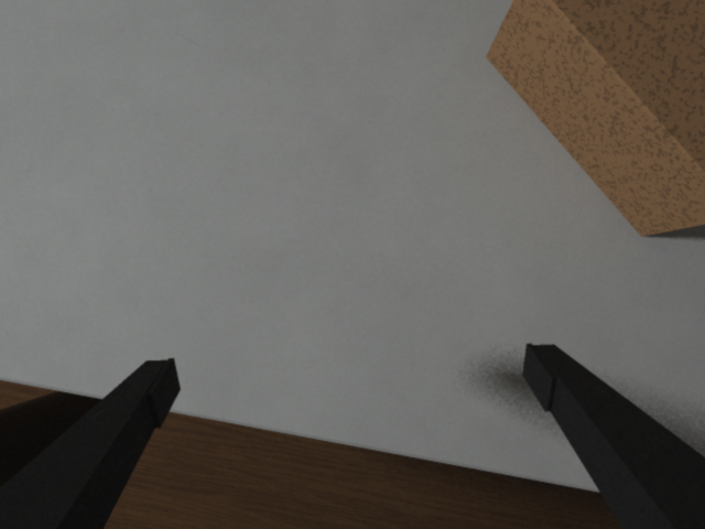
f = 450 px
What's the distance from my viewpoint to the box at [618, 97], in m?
About 0.16 m.

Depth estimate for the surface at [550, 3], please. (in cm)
About 15 cm.

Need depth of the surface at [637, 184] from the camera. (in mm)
Around 181 mm.

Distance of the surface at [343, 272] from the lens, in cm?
It's roughly 21 cm from the lens.

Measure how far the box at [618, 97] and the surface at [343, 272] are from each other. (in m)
About 0.13 m, straight-line.

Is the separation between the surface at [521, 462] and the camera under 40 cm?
yes

